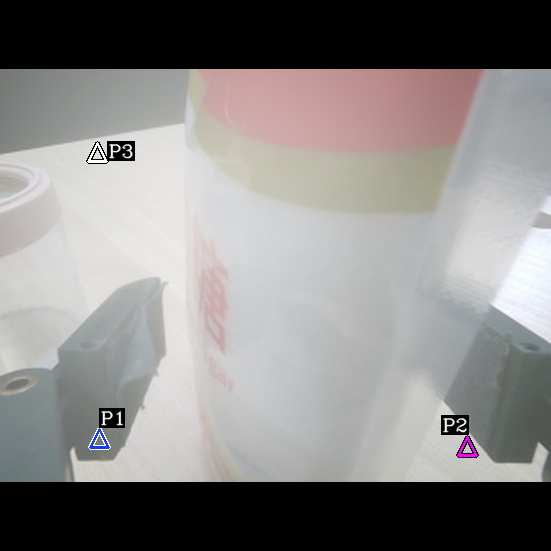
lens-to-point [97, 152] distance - 0.505 m
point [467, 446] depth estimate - 0.168 m
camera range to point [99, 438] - 0.067 m
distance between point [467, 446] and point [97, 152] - 0.534 m
